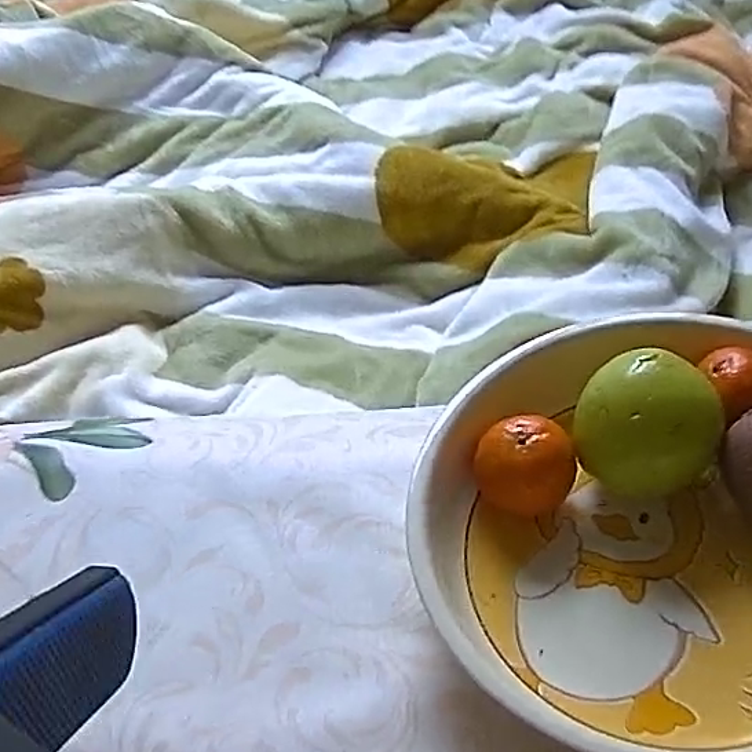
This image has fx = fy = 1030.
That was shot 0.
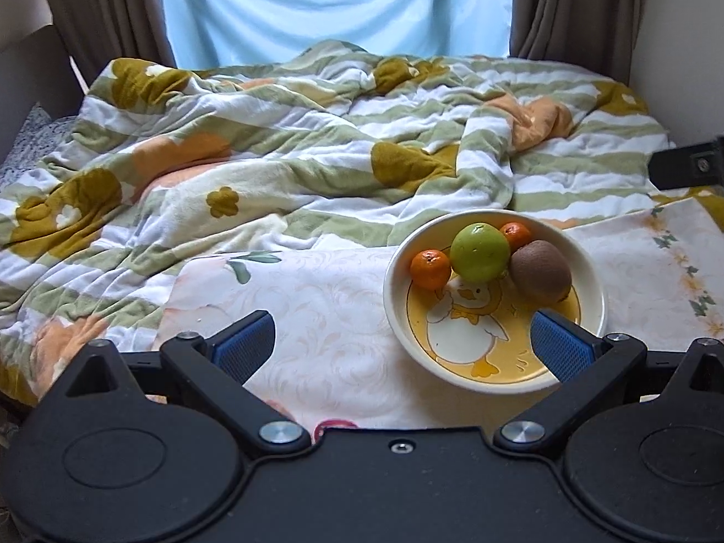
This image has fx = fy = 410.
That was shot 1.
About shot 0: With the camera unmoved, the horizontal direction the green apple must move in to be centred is left.
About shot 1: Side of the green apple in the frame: right.
